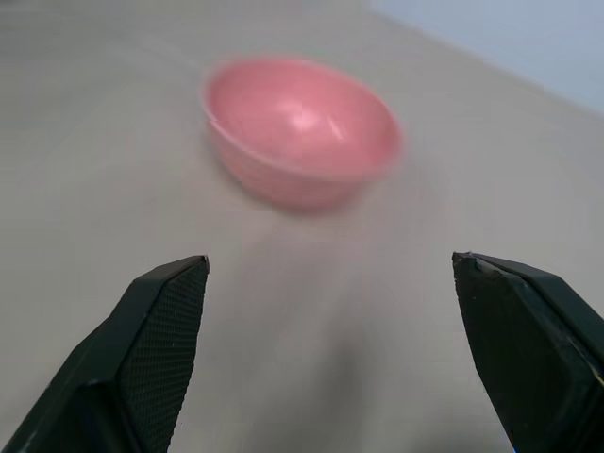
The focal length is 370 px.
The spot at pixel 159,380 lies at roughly 6.8 centimetres from the camera.
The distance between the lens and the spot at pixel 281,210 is 24.9 centimetres.
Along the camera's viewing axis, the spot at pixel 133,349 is 6.1 centimetres out.
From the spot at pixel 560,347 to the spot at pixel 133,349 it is 7.0 centimetres.
